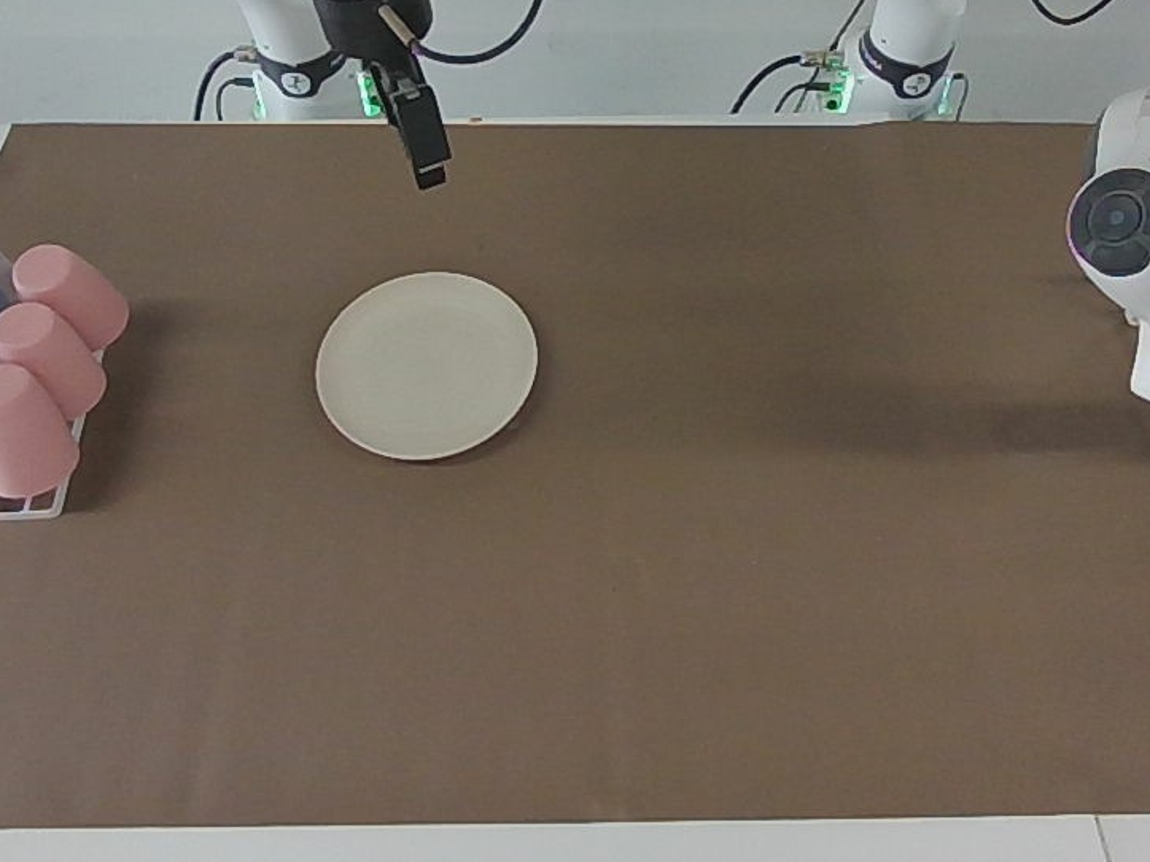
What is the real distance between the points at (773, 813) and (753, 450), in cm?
33.0
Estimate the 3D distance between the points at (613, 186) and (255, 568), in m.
0.587
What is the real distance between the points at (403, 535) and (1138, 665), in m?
0.673
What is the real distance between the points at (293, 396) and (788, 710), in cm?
56.9
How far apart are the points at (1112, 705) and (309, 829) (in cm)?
68.0
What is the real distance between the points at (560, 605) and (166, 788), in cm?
35.1
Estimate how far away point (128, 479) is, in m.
0.950
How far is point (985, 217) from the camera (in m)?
1.167
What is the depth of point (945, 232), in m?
1.145
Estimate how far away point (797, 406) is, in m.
1.016
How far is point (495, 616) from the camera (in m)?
0.881
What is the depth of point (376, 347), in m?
1.037
